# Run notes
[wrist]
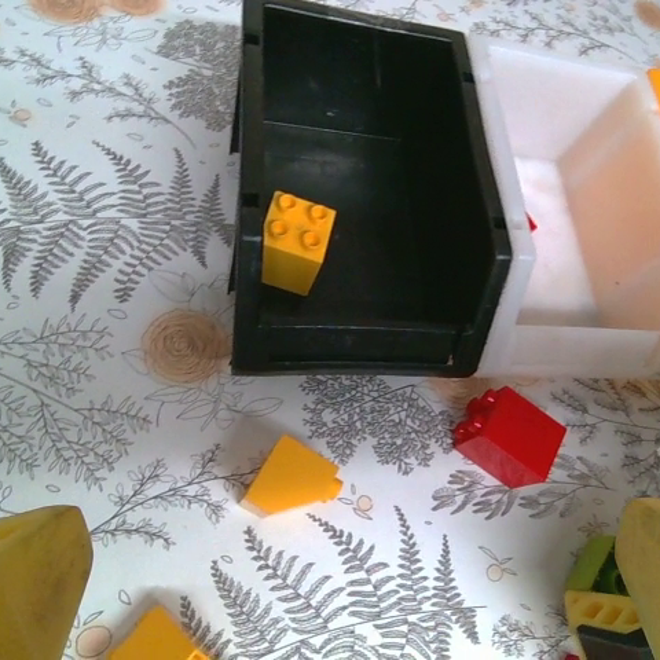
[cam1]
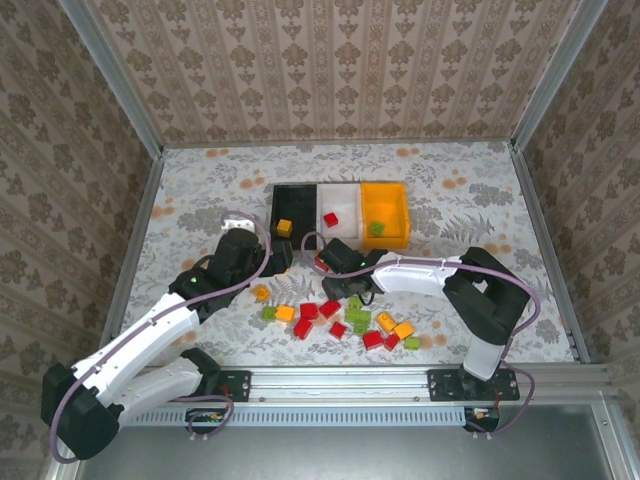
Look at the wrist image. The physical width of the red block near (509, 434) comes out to 51 mm.
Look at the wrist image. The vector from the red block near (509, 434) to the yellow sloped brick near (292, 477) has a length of 107 mm.
